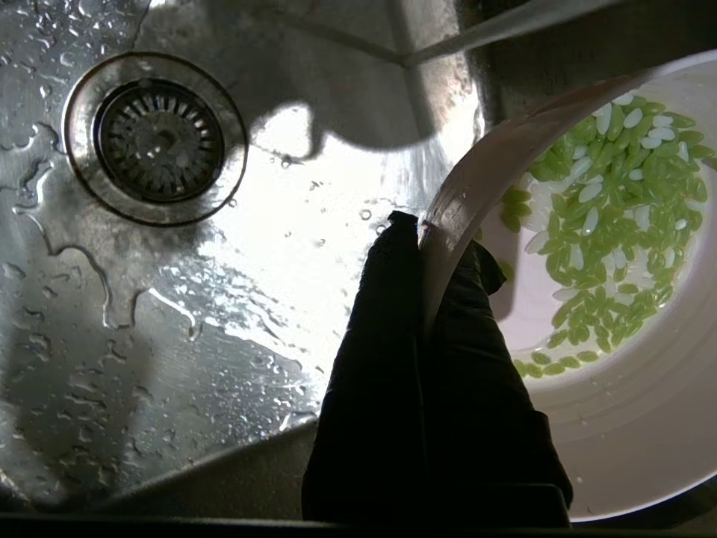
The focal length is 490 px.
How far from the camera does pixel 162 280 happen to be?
370 millimetres

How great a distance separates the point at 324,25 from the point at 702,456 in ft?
1.029

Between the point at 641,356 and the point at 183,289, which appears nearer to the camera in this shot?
the point at 641,356

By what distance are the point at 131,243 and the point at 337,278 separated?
0.510 ft

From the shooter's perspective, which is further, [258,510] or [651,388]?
[258,510]

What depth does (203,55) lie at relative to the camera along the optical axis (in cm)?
31.9

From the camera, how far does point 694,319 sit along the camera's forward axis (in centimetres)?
15.8

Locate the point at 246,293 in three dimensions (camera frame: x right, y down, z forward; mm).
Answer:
(-89, 19, 388)

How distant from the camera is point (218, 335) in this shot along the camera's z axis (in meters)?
0.397

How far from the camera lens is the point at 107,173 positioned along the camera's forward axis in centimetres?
33.4

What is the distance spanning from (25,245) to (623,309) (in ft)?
1.194

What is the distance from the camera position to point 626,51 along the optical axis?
23.0 cm

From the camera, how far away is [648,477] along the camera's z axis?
0.486 feet

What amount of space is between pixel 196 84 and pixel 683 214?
29.3 cm

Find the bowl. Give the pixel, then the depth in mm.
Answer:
[712,358], 154 mm

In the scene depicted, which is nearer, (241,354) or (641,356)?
(641,356)

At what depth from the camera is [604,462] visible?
6.06 inches

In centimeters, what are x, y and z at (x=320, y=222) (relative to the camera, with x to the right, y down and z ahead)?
(-2.9, -3.6, 37.9)
